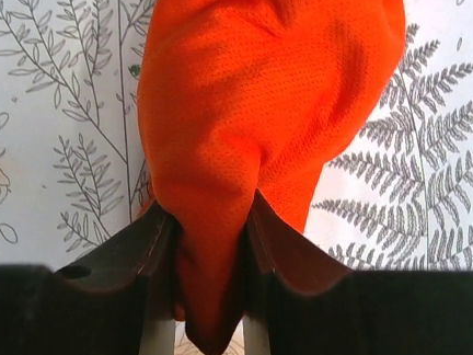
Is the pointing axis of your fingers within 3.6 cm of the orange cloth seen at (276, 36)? No
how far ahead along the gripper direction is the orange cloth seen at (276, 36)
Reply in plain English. 0.9 cm ahead.
